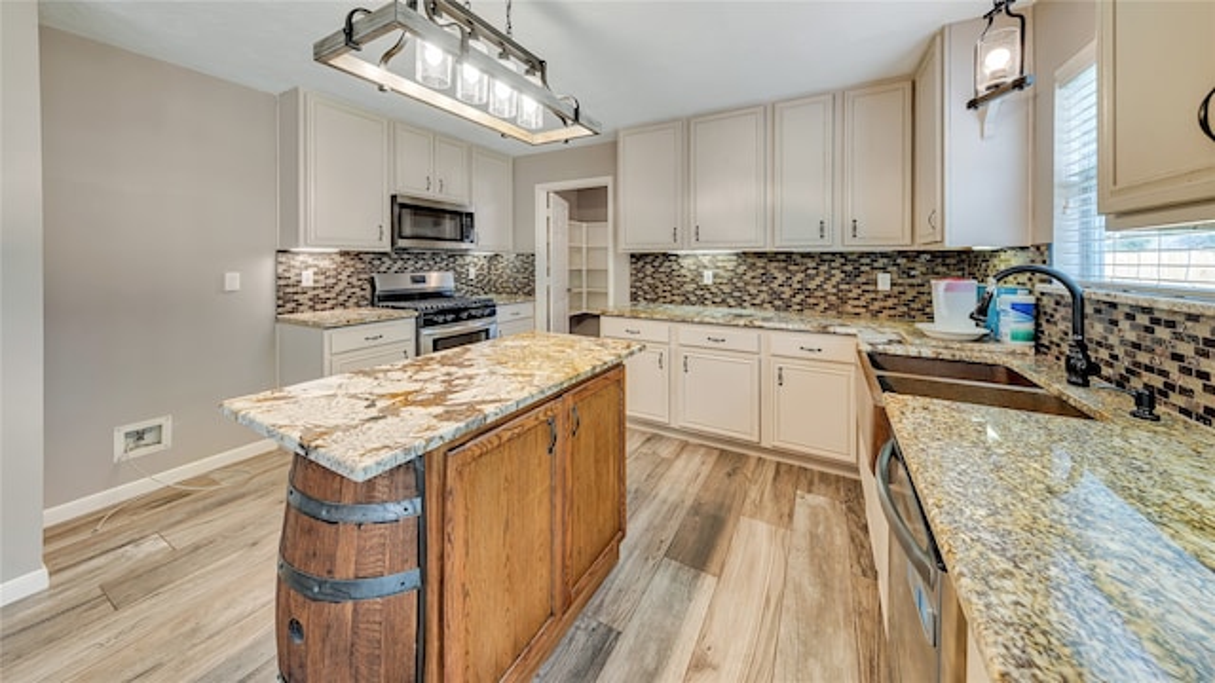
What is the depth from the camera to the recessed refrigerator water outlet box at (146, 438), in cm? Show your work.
Opposite edges: (113, 445), (172, 432)
Physical size parallel to the image plane ~ 33.9 cm
Size in pixels = sqrt((172 - 113)**2 + (445 - 432)**2) = 60 px
Focal length ~ 460 px
Depth = focal length * physical size / size in pixels = 460 * 33.9 / 60 = 259.9 cm
